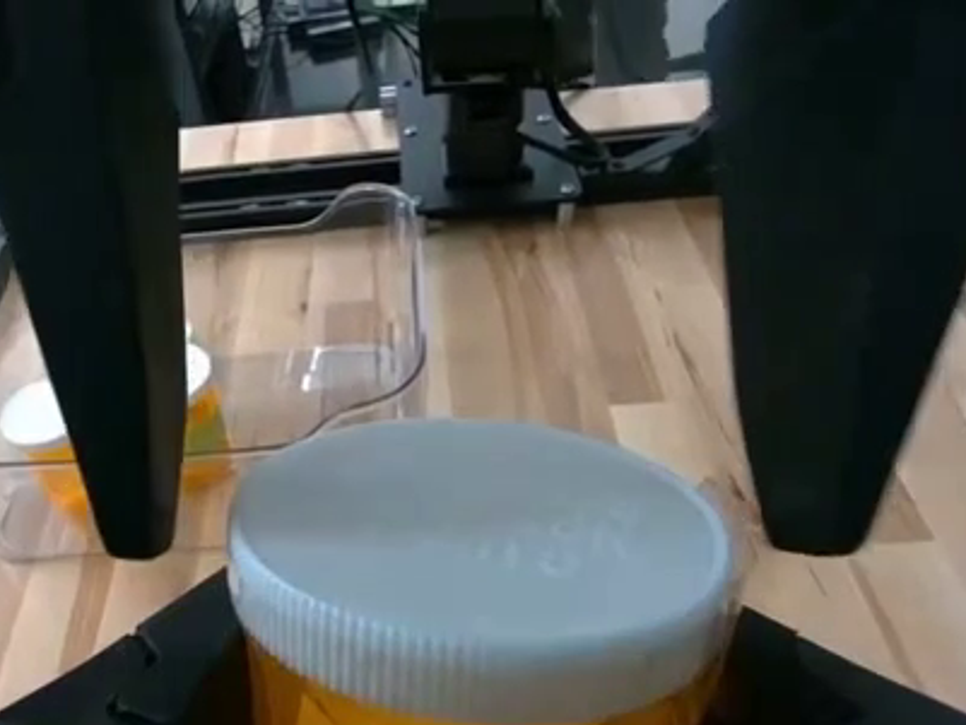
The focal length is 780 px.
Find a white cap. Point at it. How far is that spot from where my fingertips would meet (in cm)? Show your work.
Where the fingertips would meet: at (453, 576), depth ≈ 11.0 cm
White cap: at (485, 569), depth ≈ 7.0 cm
Ahead = object depth - fingertip depth = 7.0 - 11.0 = -4.0 cm
Right of the fingertips ≈ -0.1 cm
Down from the fingertips ≈ -0.7 cm
Distance = √(ahead² + right² + down²) = √((-4.0)² + (-0.1)² + (-0.7)²) = 4.1 cm
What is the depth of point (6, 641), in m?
0.376
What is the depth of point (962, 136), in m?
0.061
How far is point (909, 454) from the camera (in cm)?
39.8
